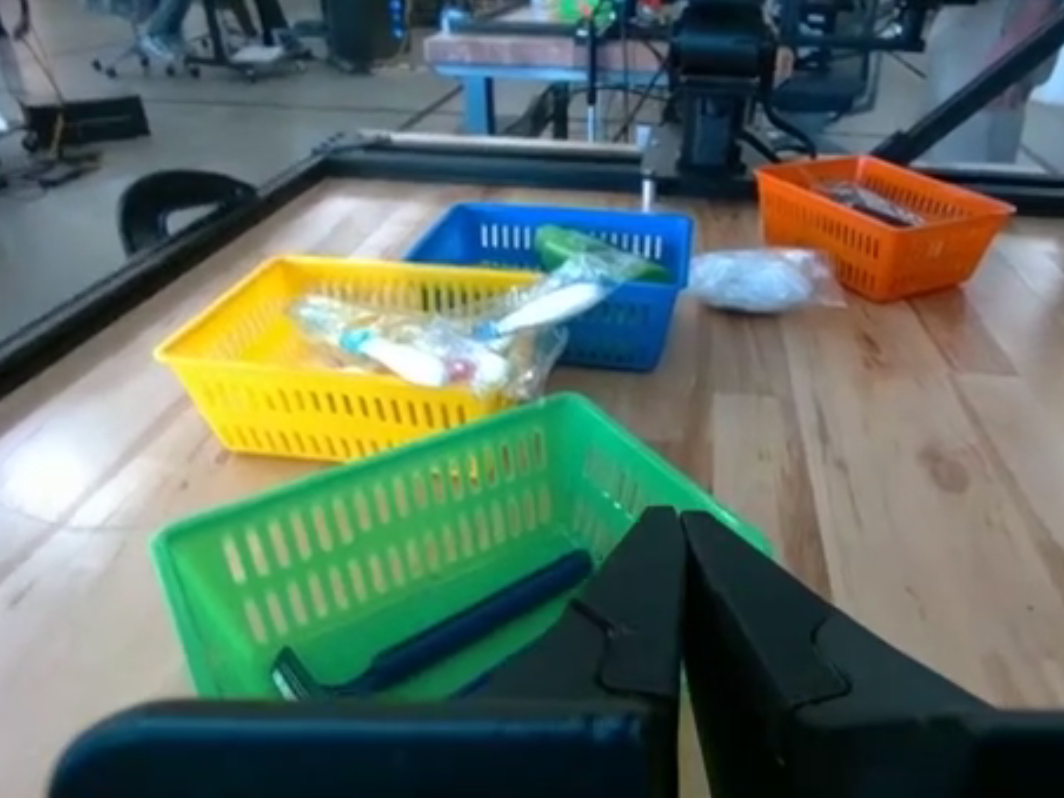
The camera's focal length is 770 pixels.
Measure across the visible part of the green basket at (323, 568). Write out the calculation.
Real size ≈ 15.1 cm
Edges: (175, 621), (673, 470)
Size in pixels = √((673 - 175)² + (621 - 470)²) = 520 px
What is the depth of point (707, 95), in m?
0.65
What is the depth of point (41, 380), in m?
0.41
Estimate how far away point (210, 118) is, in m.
3.79
